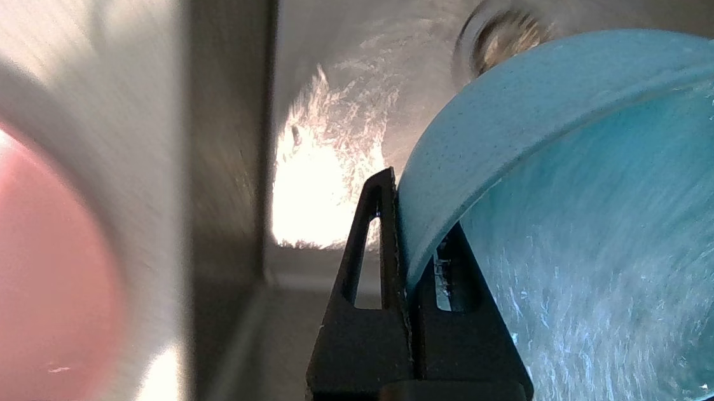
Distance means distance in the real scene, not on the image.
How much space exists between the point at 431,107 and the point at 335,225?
0.506 feet

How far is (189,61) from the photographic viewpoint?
203 millimetres

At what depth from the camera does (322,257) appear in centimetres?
44.4

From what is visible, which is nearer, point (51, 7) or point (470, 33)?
point (51, 7)

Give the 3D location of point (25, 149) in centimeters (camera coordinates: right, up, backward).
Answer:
(-15.6, 2.4, -19.3)

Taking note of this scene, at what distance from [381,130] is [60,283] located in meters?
0.29

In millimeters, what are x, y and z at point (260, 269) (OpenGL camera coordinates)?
(-102, -74, -440)

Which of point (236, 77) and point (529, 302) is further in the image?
point (236, 77)

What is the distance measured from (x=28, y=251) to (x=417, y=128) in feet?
1.05

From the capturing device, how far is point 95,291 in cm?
21.2

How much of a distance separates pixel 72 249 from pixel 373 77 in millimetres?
282

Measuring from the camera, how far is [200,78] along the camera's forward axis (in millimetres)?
222

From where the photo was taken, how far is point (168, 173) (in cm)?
20.4

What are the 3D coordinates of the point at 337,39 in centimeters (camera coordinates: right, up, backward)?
(-1.8, 14.7, -38.0)

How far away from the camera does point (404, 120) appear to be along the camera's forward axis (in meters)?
0.41

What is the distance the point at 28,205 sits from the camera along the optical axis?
0.20 m

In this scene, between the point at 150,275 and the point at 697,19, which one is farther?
the point at 697,19

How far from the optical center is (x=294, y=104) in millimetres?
397

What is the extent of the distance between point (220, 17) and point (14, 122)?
0.392 feet

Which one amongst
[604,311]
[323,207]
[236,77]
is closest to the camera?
[604,311]

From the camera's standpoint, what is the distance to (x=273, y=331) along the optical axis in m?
0.39

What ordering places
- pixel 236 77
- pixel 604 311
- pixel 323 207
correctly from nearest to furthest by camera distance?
pixel 604 311, pixel 236 77, pixel 323 207

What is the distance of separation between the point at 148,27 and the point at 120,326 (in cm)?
15.3
